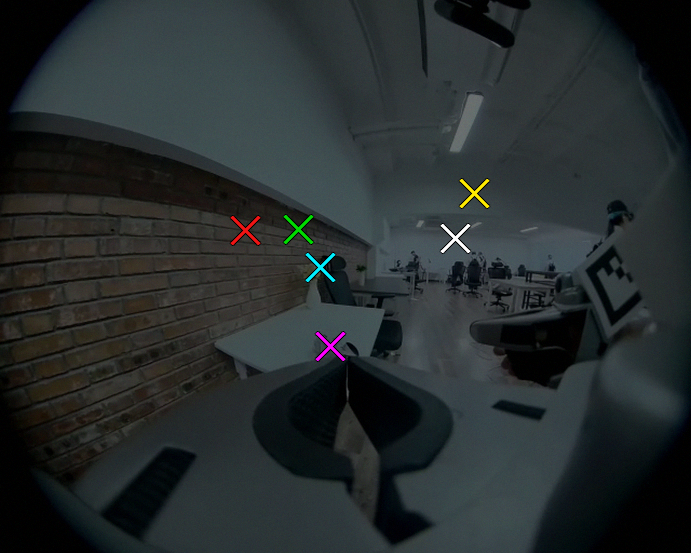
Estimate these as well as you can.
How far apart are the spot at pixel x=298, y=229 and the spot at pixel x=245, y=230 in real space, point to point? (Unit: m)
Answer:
0.46
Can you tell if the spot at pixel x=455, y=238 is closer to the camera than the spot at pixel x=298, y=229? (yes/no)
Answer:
No.
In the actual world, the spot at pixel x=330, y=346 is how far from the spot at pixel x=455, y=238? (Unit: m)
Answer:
5.99
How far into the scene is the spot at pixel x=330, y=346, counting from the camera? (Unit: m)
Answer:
0.51
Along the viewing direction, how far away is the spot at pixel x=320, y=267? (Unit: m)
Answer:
1.47
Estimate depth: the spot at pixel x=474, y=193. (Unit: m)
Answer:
2.69
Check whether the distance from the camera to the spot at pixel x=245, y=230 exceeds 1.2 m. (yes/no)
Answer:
No.
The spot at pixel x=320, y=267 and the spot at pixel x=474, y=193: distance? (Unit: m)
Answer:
3.64
